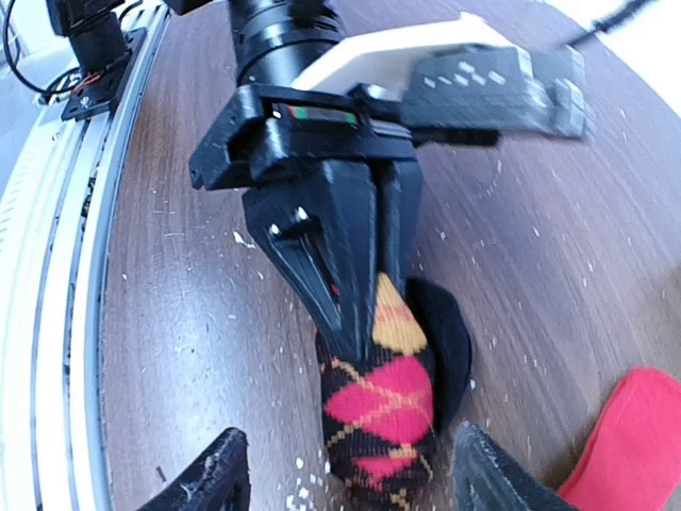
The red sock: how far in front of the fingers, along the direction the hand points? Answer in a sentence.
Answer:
The along-axis distance from the fingertips to the red sock works out to 1.1 centimeters.
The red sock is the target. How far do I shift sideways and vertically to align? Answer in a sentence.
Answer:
Lining the jaws up with the red sock requires a translation of 15.5 centimeters right and 7.6 centimeters down.
